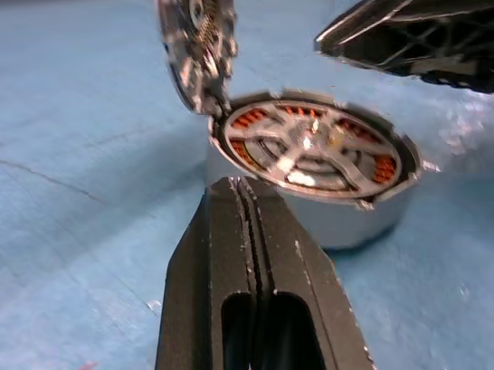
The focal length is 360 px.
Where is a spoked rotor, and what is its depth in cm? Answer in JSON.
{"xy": [313, 145], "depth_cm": 16.5}
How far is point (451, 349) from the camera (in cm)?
11.8
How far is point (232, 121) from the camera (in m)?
0.177
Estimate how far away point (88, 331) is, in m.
0.114
